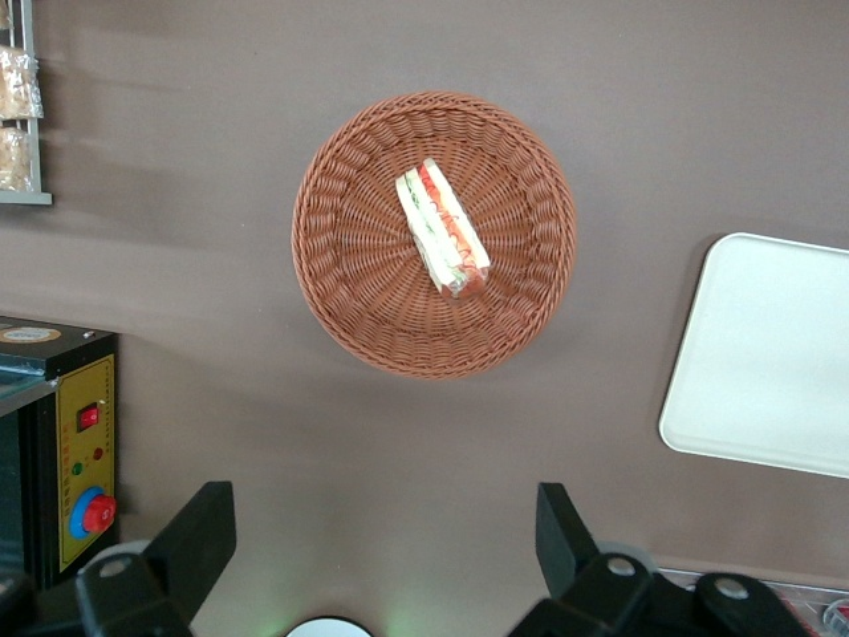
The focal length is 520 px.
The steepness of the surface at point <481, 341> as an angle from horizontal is 56°.
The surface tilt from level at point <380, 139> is 57°.
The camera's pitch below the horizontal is 78°.
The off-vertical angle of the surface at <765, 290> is 89°.
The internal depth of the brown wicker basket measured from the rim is 4.7cm.
